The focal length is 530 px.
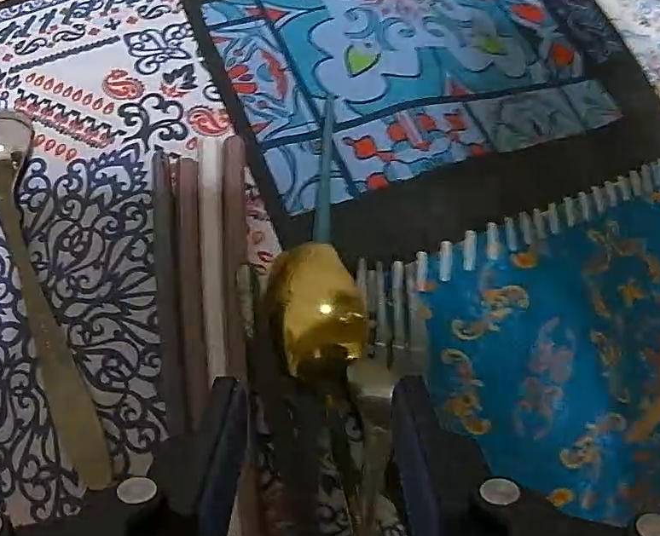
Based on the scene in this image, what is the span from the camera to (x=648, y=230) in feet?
0.721

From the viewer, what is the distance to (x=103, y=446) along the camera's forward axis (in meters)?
0.143

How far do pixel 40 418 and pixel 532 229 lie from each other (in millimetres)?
194

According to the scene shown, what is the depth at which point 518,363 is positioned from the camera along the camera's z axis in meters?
0.182

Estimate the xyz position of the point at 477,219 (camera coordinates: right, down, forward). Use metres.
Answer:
(0.058, -0.019, 0.198)

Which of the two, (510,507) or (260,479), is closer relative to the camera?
(510,507)

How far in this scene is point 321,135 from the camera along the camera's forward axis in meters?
0.199

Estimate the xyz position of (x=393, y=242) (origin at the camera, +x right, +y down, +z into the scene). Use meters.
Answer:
(0.023, -0.009, 0.188)

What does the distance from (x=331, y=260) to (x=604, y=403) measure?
0.123m

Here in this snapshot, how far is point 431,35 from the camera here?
22.9 cm

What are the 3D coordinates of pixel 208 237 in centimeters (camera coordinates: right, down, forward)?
(-4.1, -1.0, 17.2)

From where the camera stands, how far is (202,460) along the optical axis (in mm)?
89

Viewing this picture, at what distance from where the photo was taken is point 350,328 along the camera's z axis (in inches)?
6.19

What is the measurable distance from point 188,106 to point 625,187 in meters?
0.203

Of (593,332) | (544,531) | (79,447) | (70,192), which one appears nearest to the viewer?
(544,531)

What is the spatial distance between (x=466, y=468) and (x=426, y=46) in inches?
7.76

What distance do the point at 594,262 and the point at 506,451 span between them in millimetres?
91

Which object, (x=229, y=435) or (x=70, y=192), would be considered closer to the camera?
(x=229, y=435)

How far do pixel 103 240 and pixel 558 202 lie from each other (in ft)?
0.598

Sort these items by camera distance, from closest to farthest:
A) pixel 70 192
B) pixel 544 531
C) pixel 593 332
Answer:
pixel 544 531, pixel 70 192, pixel 593 332

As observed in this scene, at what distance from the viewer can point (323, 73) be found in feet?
0.685

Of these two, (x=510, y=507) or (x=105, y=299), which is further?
(x=105, y=299)

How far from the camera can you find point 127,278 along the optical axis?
0.163 m
